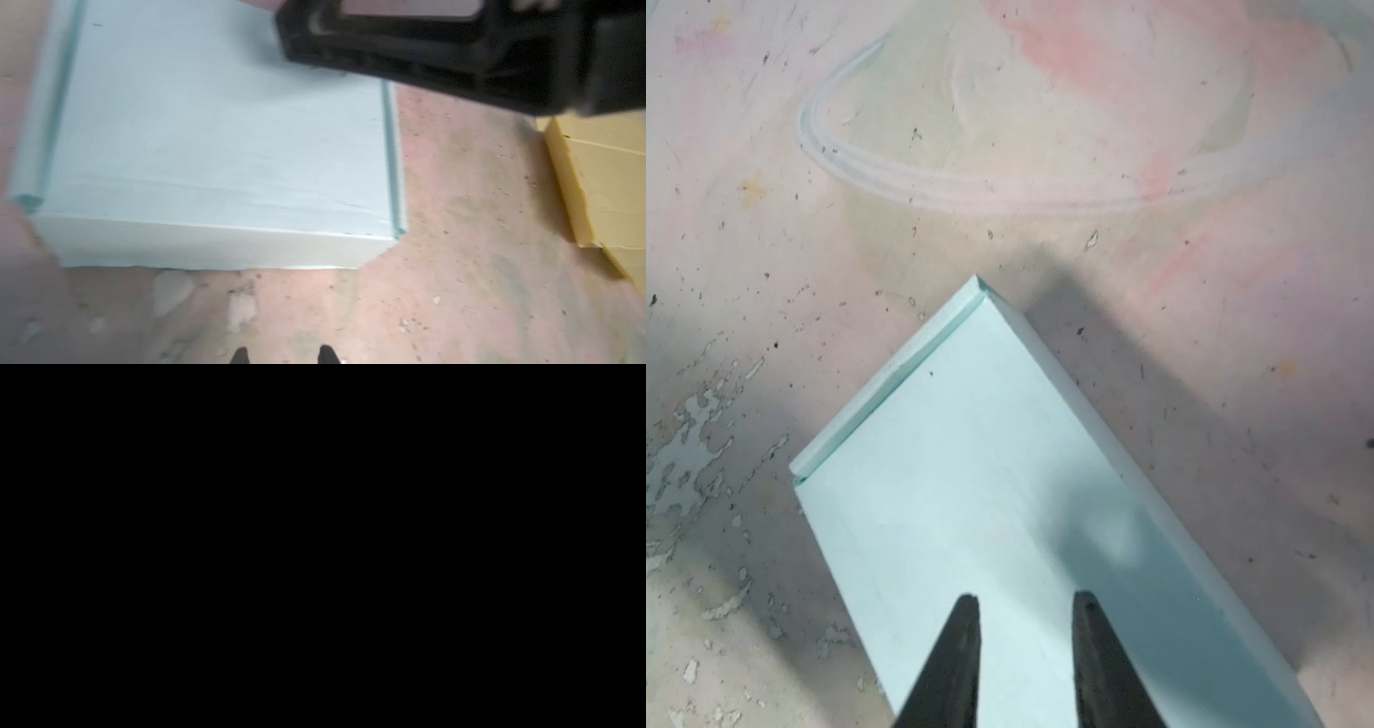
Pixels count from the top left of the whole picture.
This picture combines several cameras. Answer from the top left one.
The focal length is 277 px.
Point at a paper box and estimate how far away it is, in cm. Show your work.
Pixel: (223, 134)
Opposite edges: (29, 97), (400, 196)
Size in the image = √((400 - 29)² + (196 - 97)²) = 384 px
Physical size ≈ 15.5 cm
Depth = focal length × physical size / size in the image = 277 × 15.5 / 384 = 11.2 cm
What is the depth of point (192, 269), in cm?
13.8
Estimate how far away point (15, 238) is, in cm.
11.9
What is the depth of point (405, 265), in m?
0.180
